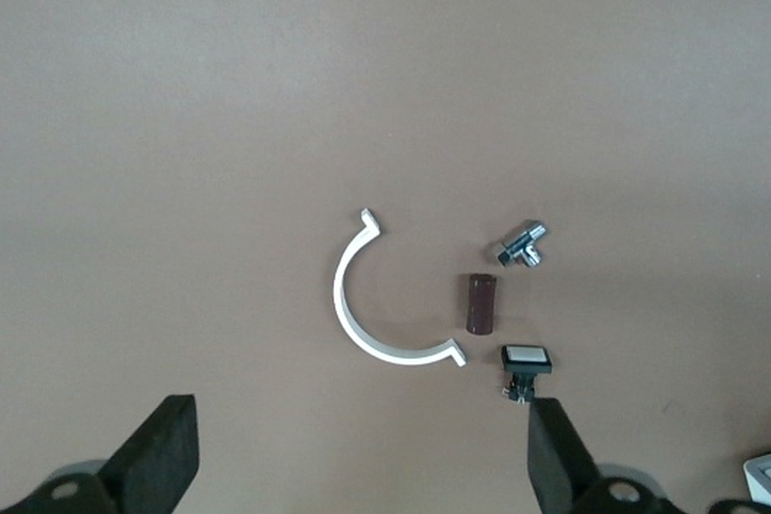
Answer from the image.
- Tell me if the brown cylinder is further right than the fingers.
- yes
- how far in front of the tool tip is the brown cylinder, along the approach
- around 42.4 cm
